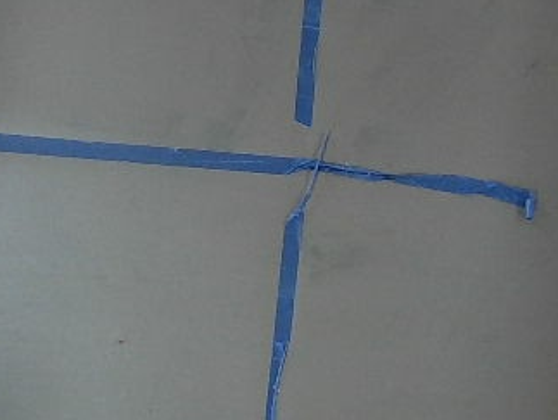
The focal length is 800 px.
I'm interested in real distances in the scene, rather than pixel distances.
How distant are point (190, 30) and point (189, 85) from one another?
3.0 cm

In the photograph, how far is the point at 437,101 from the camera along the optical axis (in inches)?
17.86

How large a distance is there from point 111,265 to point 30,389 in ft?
0.290

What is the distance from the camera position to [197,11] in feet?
1.448

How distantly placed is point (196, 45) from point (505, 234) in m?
0.204

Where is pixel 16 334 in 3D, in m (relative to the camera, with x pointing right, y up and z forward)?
(-0.152, -0.072, 0.454)

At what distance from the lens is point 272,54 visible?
0.446 m

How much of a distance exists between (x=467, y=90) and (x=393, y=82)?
0.136 ft

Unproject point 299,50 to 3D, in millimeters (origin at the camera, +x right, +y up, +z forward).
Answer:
(11, 88, 447)

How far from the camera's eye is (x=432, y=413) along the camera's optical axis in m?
0.472

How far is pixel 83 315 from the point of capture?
0.455 m

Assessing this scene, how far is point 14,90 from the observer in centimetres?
44.0

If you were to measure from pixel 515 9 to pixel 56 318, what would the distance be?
1.017ft

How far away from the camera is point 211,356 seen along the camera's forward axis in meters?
0.462

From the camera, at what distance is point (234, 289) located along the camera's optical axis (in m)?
0.458

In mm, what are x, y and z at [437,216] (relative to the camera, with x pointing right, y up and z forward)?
(90, -4, 460)

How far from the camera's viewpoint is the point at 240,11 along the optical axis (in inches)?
17.43

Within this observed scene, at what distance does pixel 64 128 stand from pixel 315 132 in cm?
14.0
